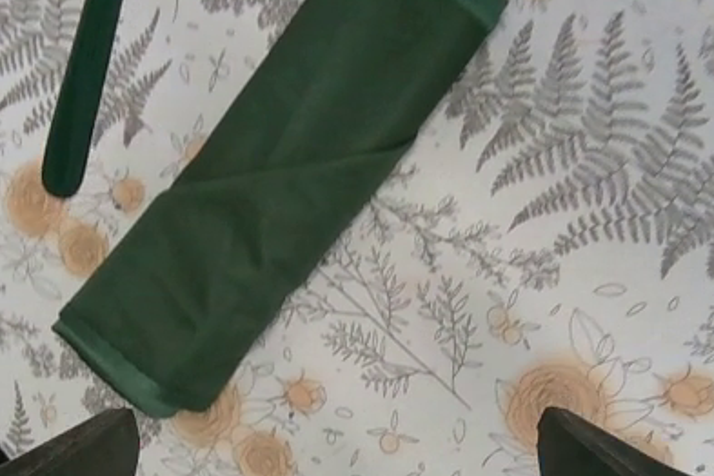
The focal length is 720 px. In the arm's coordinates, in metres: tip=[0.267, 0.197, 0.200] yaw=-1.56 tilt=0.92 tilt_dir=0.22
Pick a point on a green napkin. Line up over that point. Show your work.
Green napkin: at (400, 11)
Going straight down, the gripper lands at: (448, 381)
Offset right in the image ≈ -0.017 m
Offset up in the image ≈ 0.161 m
Image right, in the arm's axes = (cos(yaw), sin(yaw)) = (cos(-1.56), sin(-1.56)) = (0.011, -1.000)
Image up, in the arm's axes = (-sin(yaw), cos(yaw)) = (1.000, 0.011)
Move = offset right · image right + offset up · image up = -0.017 · (0.011, -1.000) + 0.161 · (1.000, 0.011) = (0.161, 0.019) m
New position = tip + move = (0.267, 0.197) + (0.161, 0.019) = (0.428, 0.216) m
Distance to move = √(0.161² + 0.019²) = 0.162 m
Lined up before moving (within 0.02 m)? 0.162 ≥ 0.02, so no
